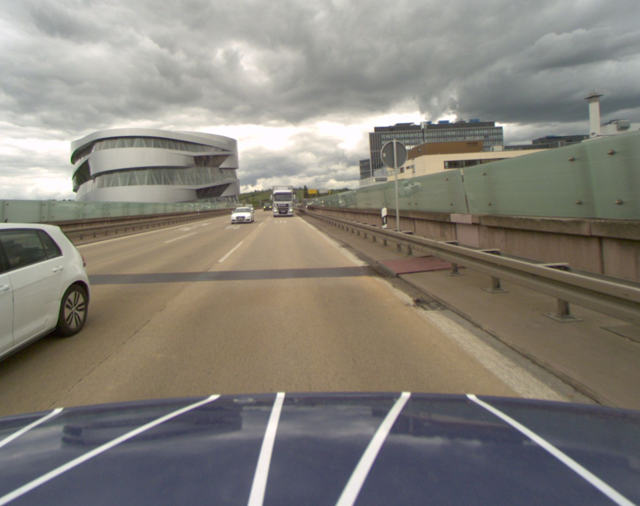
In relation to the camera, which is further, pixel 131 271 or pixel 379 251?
pixel 379 251

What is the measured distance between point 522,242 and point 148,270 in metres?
8.58

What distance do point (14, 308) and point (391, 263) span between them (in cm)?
750

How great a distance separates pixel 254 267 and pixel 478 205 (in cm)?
557

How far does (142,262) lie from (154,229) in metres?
16.0

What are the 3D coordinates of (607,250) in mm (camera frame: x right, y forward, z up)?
(3481, 4994, 68)

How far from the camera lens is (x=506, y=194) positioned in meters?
7.00

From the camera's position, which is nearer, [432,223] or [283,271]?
[283,271]

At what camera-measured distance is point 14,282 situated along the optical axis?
3502 mm

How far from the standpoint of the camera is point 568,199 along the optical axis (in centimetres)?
556

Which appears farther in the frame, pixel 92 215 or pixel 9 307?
pixel 92 215

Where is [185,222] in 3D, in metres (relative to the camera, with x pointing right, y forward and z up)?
(-13.41, 34.98, 2.94)

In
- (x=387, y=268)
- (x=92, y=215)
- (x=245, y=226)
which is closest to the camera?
(x=387, y=268)

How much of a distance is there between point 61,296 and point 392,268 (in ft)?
21.1

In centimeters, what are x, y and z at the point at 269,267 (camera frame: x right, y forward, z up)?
(-141, 987, -35)

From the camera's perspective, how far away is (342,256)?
436 inches

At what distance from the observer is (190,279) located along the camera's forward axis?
840cm

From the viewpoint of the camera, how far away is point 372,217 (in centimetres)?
1705

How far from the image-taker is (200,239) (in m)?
18.3

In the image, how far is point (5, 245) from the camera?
3.53 meters

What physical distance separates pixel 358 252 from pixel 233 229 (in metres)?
15.8

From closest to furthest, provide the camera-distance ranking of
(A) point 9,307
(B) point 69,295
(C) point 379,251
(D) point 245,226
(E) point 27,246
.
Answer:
(A) point 9,307, (E) point 27,246, (B) point 69,295, (C) point 379,251, (D) point 245,226

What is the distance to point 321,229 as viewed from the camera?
21.3m
